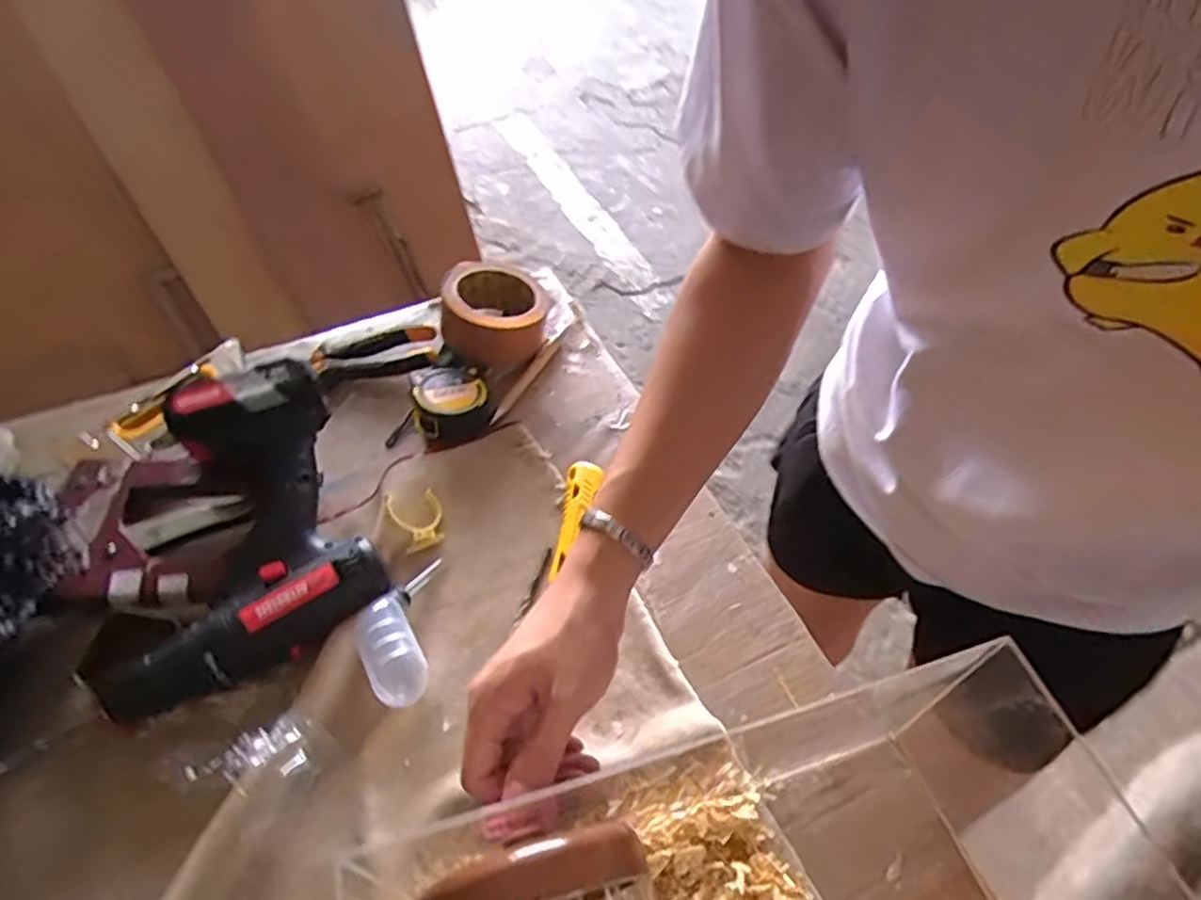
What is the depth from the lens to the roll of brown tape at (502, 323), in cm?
66.3
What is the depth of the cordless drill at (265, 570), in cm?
47.5
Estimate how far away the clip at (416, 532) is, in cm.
53.3
